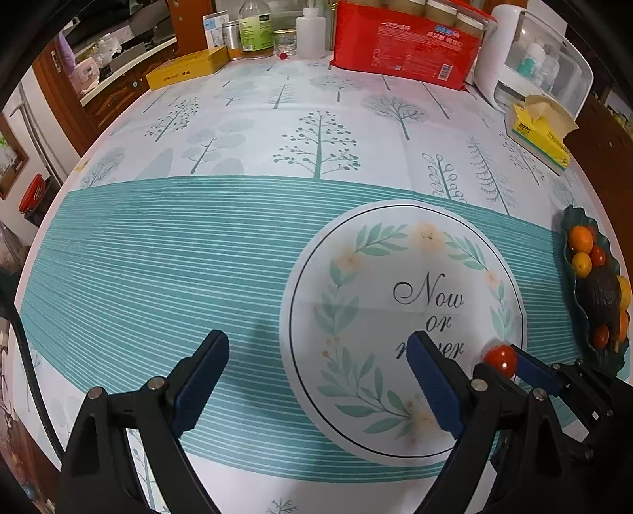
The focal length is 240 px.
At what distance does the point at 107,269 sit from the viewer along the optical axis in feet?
0.542

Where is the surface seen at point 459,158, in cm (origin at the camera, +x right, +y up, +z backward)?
(17.2, 13.0, -23.1)

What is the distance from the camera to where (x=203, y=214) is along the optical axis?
0.620 feet

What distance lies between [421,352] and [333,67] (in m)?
0.491

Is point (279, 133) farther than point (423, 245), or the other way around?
point (279, 133)

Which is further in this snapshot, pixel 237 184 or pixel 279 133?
pixel 279 133

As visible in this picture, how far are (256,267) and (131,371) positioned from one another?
12.9cm

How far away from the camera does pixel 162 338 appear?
0.144 metres

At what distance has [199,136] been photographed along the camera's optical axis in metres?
0.242

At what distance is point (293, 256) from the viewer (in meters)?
0.173

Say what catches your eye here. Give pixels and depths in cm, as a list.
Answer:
- printed tablecloth (245, 131): 24.1 cm

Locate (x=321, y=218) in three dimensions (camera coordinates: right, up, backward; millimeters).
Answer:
(5, 38, -187)

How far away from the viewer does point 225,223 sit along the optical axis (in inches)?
7.26

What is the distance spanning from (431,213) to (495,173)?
0.147 meters

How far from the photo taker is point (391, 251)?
17.5 centimetres

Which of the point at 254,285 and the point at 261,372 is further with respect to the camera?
the point at 254,285

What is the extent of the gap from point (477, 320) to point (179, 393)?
189 mm

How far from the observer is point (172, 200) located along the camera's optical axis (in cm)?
19.7
